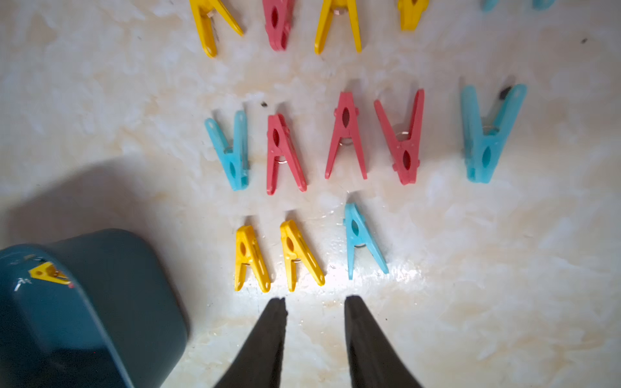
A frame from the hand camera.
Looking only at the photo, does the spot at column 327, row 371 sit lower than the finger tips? Yes.
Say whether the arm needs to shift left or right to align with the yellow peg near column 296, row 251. Left.
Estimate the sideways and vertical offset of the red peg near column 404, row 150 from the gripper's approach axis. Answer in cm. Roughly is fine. Right: 6cm; up: 5cm.
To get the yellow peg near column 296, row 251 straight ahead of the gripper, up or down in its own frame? Down.
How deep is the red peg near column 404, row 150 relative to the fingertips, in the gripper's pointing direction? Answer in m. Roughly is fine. 0.08m.
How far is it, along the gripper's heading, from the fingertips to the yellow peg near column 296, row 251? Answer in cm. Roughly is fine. 7cm.
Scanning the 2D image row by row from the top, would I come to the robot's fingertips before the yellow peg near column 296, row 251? No.
